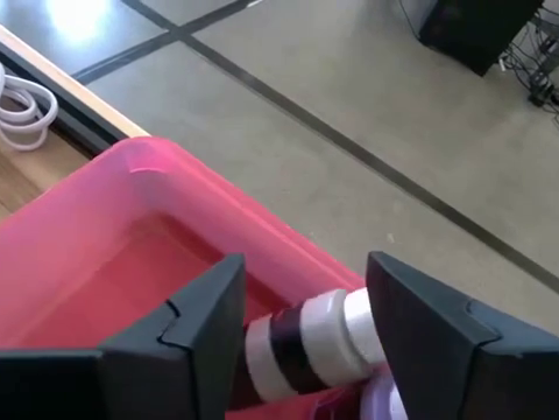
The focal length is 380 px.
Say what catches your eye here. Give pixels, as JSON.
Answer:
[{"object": "dark band", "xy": [298, 333]}]

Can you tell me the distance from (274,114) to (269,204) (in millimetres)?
463

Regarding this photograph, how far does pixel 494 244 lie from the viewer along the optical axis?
148.3 centimetres

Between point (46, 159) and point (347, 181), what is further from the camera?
point (347, 181)

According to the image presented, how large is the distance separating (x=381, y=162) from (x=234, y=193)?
1493 millimetres

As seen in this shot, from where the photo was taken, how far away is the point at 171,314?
6.9 cm

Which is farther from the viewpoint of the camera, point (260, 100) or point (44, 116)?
point (260, 100)

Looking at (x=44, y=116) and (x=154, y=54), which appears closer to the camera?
(x=44, y=116)

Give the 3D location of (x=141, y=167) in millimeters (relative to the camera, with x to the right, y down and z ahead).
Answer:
(-67, -21, 183)

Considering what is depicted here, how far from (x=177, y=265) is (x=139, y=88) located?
1.461m

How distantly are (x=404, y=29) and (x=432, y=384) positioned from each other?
8.523ft

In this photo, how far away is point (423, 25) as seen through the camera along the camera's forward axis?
2184 mm

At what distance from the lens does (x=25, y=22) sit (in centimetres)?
154.5

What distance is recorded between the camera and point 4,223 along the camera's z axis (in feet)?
0.448

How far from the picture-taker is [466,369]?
0.064m

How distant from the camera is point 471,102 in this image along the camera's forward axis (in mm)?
2025

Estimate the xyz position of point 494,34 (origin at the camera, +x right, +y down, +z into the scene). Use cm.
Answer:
(116.1, -94.8, 202.6)

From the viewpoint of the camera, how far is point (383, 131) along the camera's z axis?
5.605 ft
